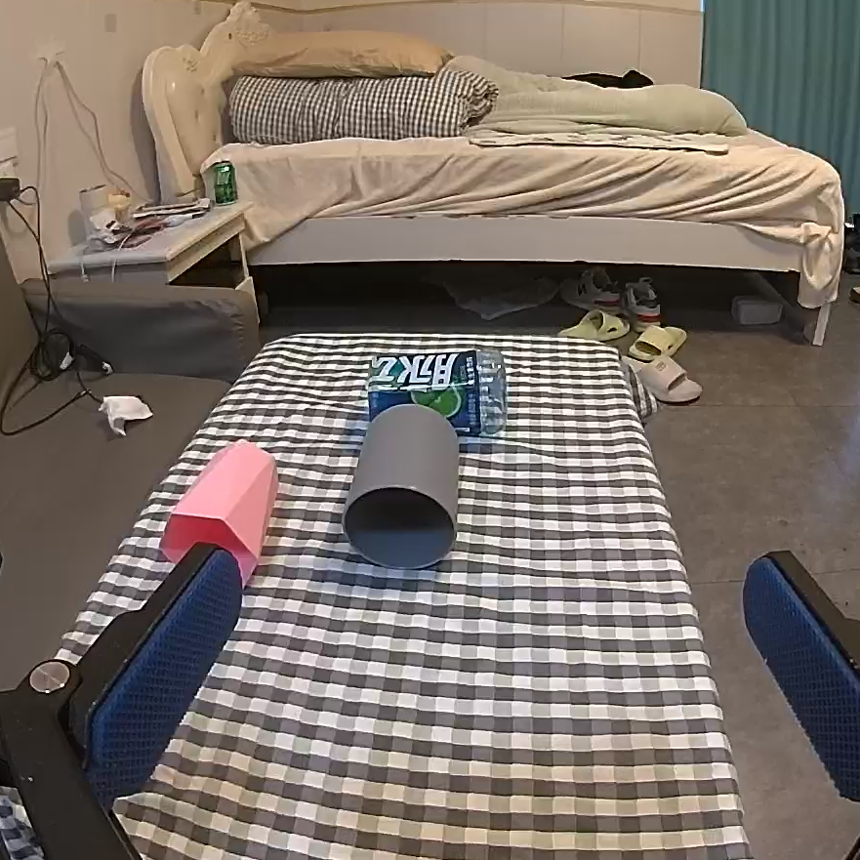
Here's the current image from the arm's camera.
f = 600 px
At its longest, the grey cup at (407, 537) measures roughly 11.3 centimetres.
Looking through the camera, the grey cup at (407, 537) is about 38.9 centimetres away.
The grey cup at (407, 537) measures 6.4 centimetres across.
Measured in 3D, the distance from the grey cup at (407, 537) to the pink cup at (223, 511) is 12.3 centimetres.
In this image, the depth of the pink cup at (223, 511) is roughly 33.2 centimetres.
